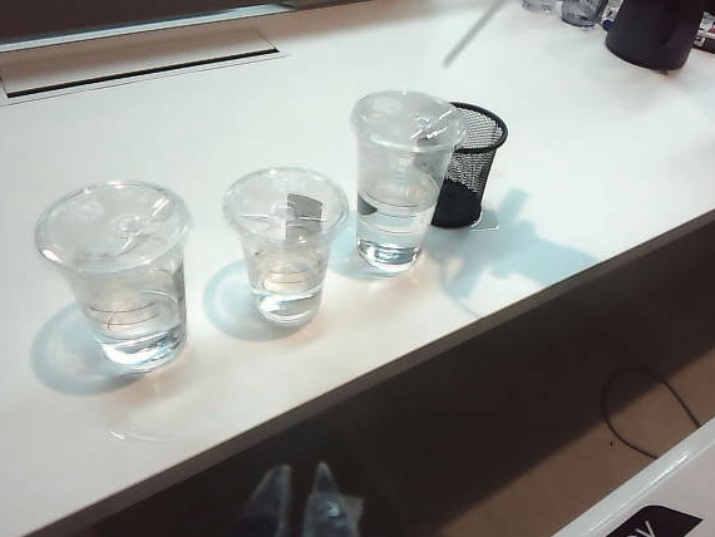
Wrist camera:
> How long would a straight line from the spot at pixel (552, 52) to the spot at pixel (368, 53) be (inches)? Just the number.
12.6
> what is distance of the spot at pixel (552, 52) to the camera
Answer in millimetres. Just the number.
962
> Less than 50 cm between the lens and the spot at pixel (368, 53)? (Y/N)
N
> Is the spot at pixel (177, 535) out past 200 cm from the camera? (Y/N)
N
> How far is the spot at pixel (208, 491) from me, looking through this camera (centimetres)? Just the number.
111.8
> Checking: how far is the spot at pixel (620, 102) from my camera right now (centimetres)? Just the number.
84.8
